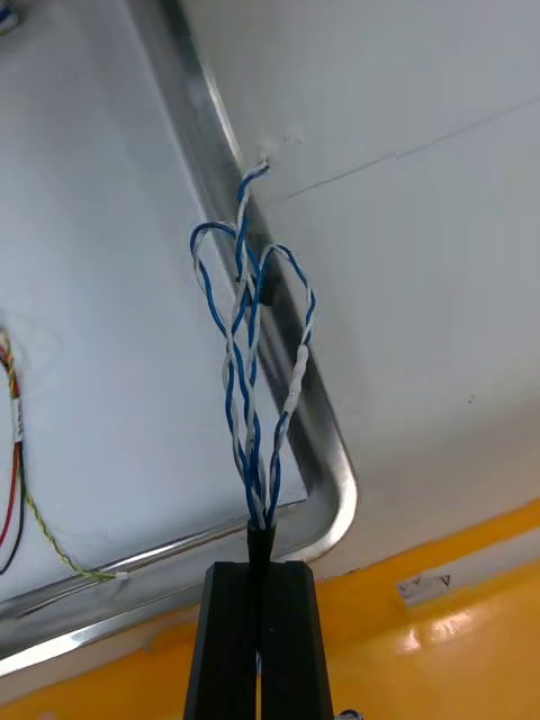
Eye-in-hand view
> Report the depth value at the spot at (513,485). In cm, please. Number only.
26.5
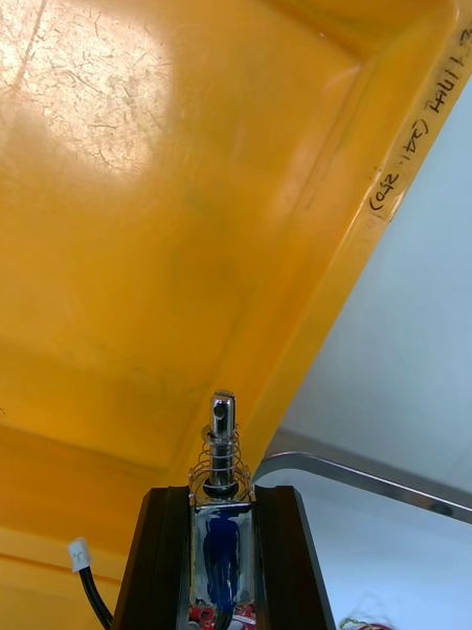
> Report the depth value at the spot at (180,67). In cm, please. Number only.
20.0
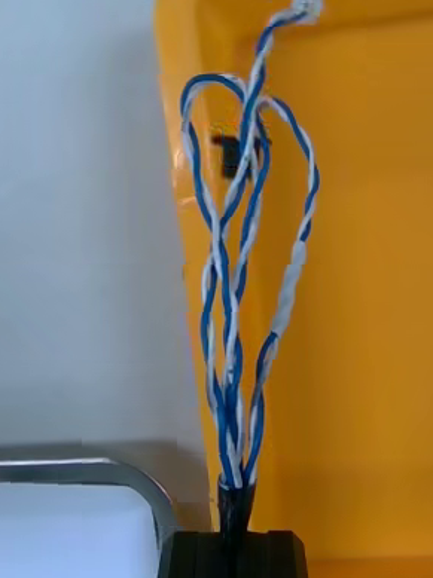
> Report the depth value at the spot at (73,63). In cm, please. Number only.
29.5
